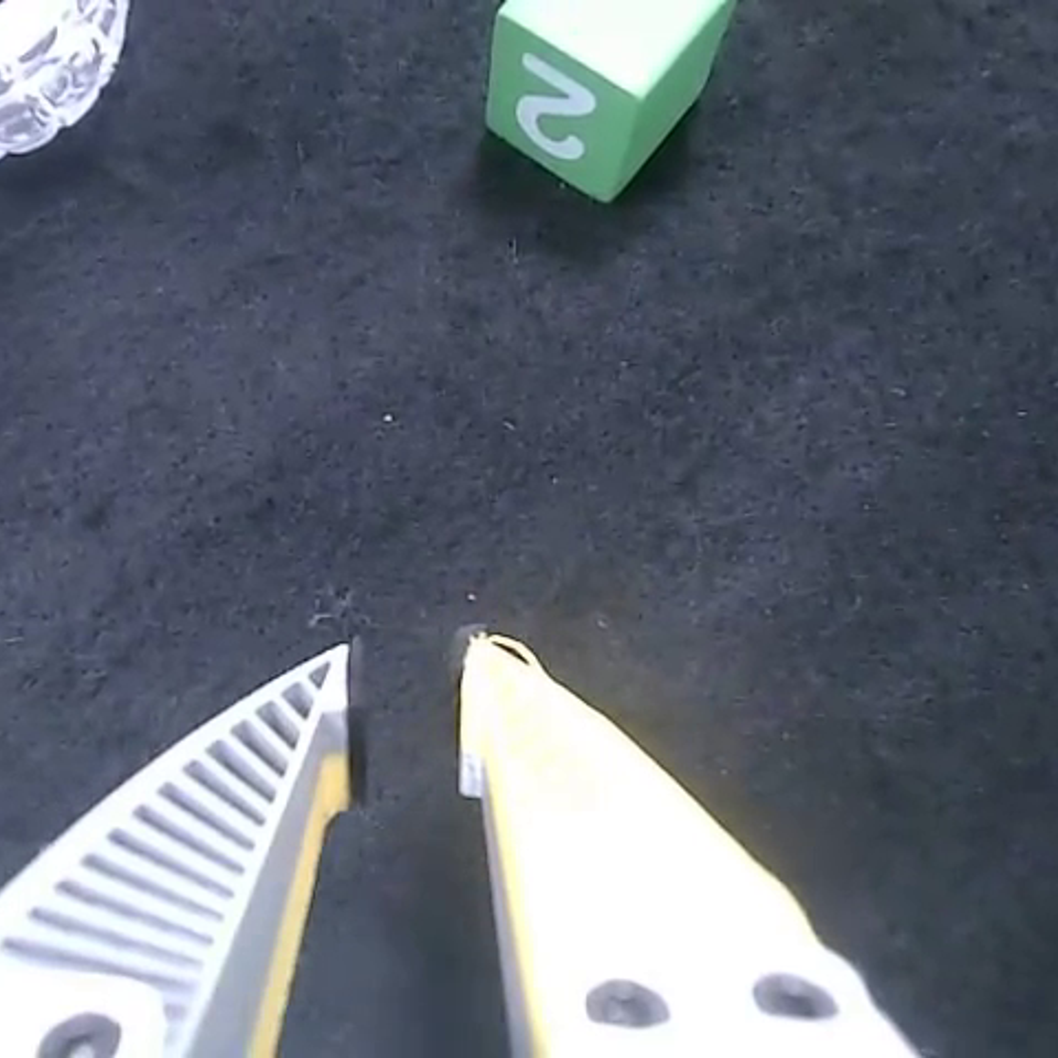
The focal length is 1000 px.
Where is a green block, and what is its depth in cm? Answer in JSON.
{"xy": [596, 78], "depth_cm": 15.0}
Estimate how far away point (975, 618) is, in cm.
15.6
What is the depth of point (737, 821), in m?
0.15
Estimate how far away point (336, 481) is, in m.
0.16
